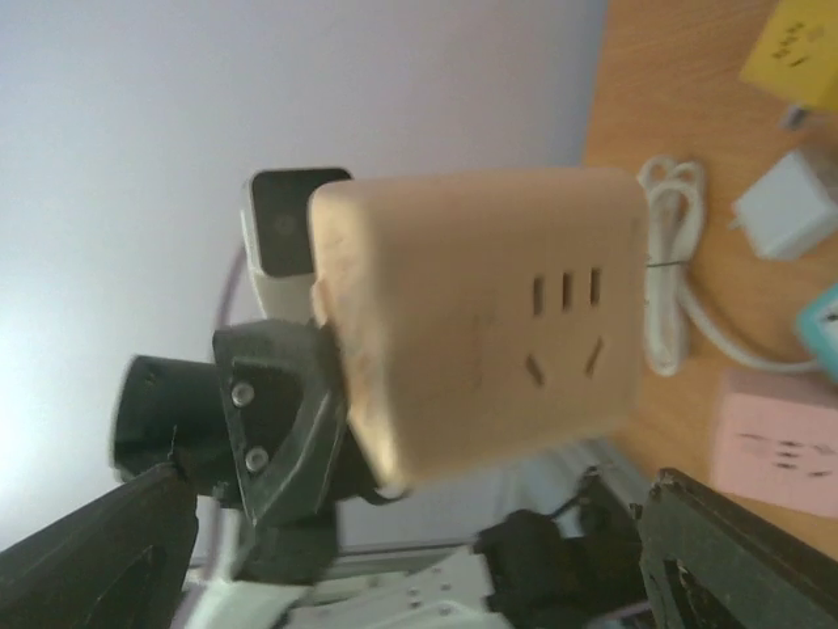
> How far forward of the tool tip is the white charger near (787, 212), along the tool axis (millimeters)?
232
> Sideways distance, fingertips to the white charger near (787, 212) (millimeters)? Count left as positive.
-221
